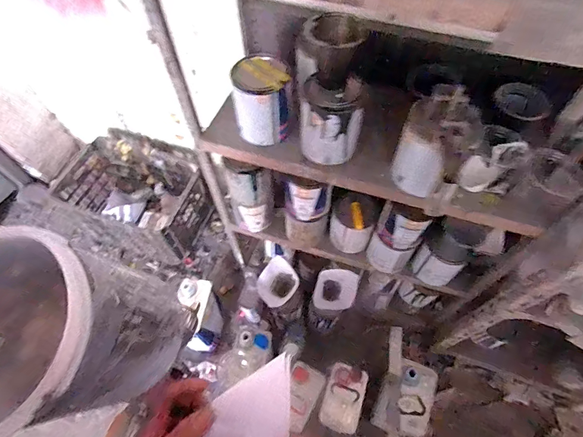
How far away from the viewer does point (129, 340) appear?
0.188 meters

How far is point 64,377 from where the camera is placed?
148 mm

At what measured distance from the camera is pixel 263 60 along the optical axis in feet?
2.063

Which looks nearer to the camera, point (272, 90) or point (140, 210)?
point (272, 90)

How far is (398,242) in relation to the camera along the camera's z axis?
30.75 inches

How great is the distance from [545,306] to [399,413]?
434 millimetres

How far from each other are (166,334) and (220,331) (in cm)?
117.5

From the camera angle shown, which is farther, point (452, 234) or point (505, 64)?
point (452, 234)

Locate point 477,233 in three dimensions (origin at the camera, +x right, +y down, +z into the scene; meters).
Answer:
(0.414, 0.034, 0.777)

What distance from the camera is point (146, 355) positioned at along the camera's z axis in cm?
20.5

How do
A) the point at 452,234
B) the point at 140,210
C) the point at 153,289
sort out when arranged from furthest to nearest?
the point at 140,210 > the point at 452,234 > the point at 153,289

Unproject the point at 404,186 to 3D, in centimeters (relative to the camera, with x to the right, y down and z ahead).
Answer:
(19.9, -5.6, 61.8)

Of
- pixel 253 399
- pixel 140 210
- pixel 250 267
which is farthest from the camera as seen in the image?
pixel 140 210

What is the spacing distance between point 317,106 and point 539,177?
39.2 cm

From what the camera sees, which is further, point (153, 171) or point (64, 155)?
point (64, 155)

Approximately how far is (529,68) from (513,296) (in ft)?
1.450

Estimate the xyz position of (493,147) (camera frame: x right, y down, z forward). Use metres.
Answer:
(0.356, -0.124, 0.614)

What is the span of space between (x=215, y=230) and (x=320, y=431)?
34.35 inches

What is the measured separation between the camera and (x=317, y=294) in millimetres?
1002

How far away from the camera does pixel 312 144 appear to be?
0.638m

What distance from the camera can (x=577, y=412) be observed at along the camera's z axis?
1066mm

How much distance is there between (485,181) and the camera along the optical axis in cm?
62.1

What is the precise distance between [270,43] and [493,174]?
0.523 m
